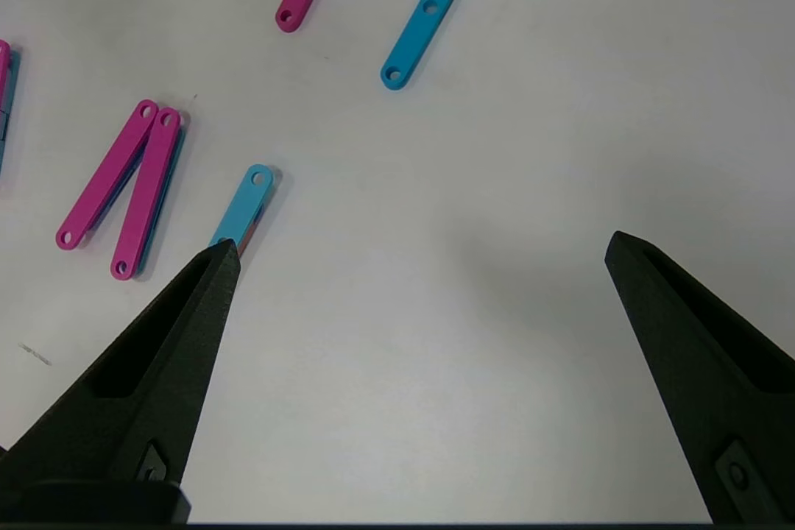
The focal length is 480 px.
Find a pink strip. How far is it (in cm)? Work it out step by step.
Location: (109, 174)
Opposite edges: (62, 249), (154, 103)
Apparent span = sqrt((154 - 62)^2 + (249 - 103)^2) = 173 px
Physical span ≈ 12.9 cm
Distance from the camera = focal length * physical span / apparent span = 480 * 12.9 / 173 = 35.8 cm
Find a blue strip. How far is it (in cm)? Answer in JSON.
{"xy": [407, 48], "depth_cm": 31.2}
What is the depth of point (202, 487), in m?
0.315
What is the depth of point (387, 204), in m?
0.311
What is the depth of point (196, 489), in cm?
31.6
